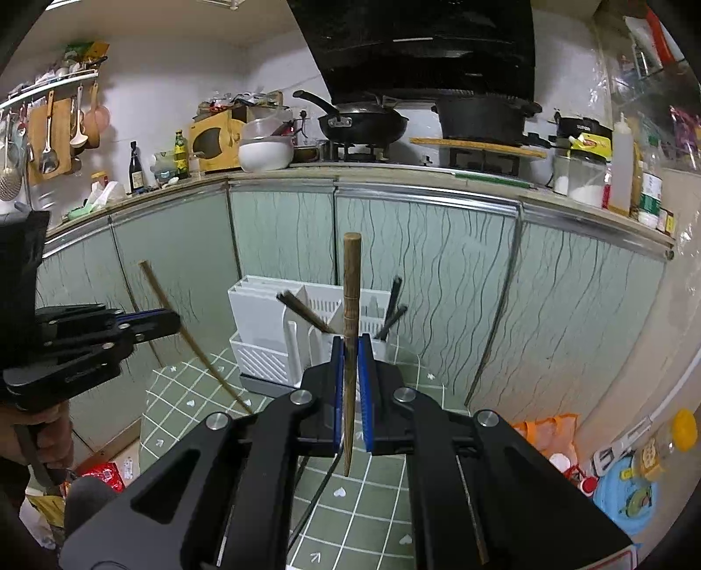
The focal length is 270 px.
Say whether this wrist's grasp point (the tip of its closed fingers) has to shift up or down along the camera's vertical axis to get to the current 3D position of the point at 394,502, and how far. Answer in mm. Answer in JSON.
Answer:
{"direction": "down", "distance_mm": 246}

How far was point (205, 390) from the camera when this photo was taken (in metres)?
0.413

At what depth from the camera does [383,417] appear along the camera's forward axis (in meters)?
0.075

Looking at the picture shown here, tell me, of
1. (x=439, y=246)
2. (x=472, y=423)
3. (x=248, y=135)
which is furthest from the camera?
(x=248, y=135)

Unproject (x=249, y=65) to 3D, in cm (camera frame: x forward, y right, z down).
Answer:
(121.0, -61.6, -135.5)

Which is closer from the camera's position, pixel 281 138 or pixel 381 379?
pixel 381 379

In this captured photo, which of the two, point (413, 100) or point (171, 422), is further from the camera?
point (413, 100)

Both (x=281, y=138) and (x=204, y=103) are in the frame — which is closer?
(x=281, y=138)

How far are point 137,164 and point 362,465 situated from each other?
55.54 inches

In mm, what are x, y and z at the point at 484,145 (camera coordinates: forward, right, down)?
(578, 359, -353)

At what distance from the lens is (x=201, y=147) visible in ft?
3.502

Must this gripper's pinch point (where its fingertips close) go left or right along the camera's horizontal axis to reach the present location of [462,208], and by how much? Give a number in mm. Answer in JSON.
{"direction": "right", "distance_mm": 242}

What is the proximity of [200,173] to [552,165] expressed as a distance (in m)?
1.510

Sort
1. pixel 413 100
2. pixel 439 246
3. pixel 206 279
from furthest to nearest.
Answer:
pixel 413 100
pixel 206 279
pixel 439 246

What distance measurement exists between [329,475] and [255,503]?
1.074ft

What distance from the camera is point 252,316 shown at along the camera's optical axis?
0.377 meters

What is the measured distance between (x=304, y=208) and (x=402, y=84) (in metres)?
0.709

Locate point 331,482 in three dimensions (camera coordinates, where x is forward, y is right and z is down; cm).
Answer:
(28.1, -2.1, 26.6)

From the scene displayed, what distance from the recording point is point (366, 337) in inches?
4.68

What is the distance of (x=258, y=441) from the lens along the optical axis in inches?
2.32

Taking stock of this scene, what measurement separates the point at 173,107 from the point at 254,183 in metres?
0.850

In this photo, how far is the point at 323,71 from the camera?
924mm

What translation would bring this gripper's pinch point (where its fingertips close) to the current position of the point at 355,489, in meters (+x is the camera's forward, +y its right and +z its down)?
(0.143, 0.009, 0.235)

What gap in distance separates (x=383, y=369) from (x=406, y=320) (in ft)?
2.071

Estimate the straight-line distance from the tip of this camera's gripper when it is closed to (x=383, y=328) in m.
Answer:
0.165

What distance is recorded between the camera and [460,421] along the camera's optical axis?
0.071 metres

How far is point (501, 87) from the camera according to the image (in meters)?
0.677
